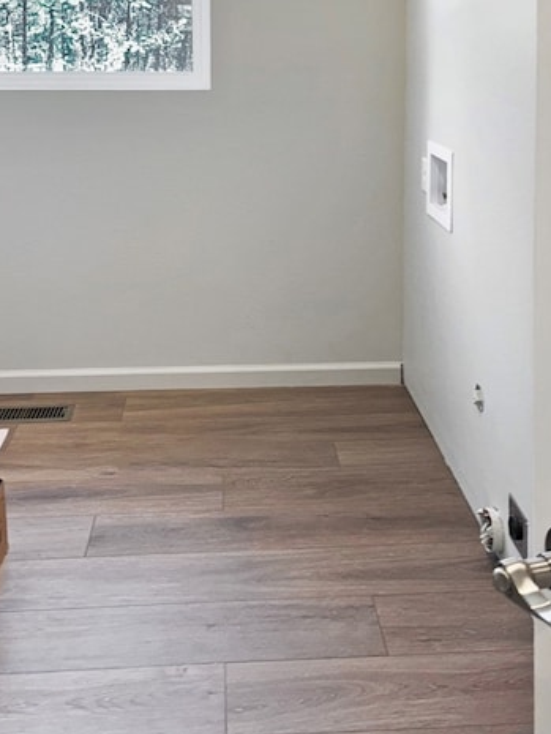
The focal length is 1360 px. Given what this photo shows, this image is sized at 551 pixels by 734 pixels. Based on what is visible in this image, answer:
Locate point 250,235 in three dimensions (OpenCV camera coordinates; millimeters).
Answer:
(-95, -492, 5168)

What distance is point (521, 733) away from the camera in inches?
93.2

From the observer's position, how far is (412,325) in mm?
4946

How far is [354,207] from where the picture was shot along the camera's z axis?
5.17 metres

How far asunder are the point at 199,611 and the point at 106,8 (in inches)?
113

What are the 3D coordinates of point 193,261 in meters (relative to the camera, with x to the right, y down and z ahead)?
(-0.31, -0.40, 5.17)

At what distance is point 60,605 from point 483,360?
4.15 ft

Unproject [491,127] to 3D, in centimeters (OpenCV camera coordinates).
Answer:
(53, -59, 340)

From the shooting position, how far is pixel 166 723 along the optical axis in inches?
96.7

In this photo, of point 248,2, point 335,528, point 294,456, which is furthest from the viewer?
point 248,2

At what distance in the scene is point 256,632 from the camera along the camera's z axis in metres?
2.88

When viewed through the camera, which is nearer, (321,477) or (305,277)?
(321,477)

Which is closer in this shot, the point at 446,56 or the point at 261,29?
the point at 446,56

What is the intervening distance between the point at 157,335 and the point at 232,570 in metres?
2.07

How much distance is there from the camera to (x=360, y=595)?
306 centimetres

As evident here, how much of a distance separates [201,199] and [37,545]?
2.03m

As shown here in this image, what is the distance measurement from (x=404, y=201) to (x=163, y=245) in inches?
36.3

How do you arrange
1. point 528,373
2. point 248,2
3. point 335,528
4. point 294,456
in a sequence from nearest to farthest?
point 528,373 < point 335,528 < point 294,456 < point 248,2

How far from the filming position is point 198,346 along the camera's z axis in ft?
17.1

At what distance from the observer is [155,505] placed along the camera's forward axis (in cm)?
378

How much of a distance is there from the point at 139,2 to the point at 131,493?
213 cm

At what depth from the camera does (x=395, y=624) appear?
2.89 m

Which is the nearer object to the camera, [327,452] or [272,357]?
[327,452]
